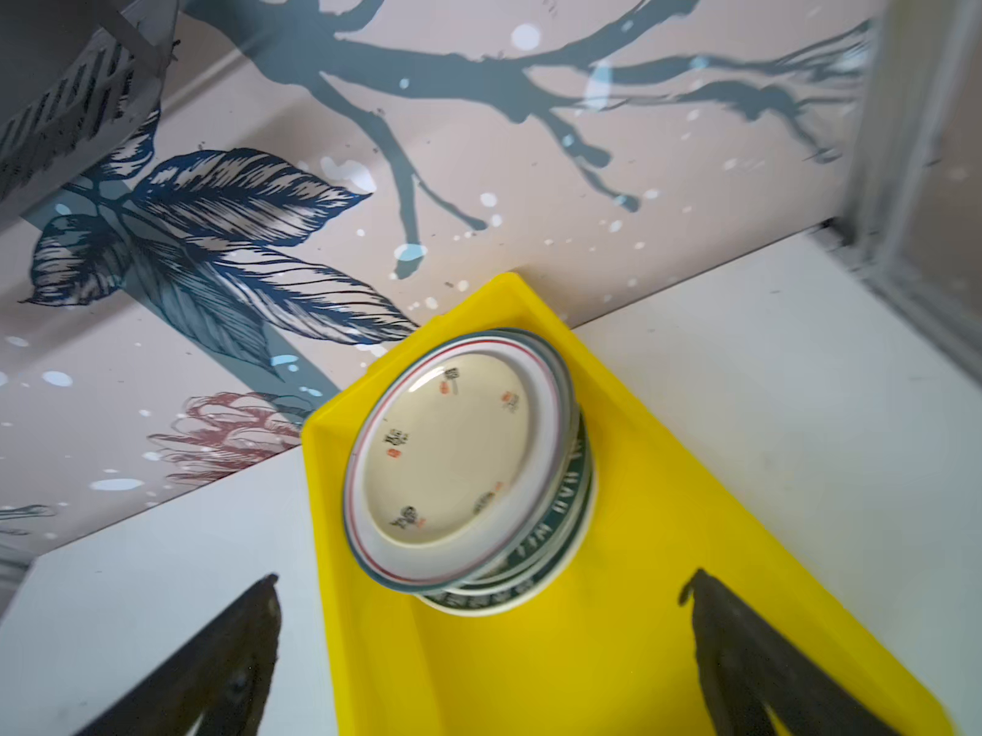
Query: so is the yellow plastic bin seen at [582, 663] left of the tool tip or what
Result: no
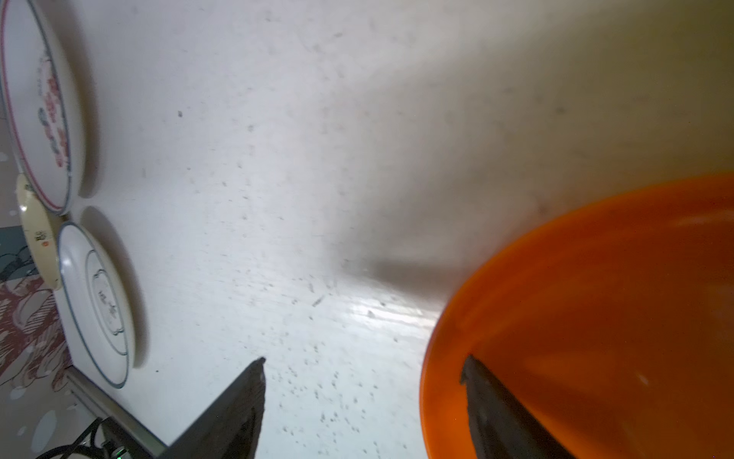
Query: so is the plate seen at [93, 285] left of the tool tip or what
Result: yes
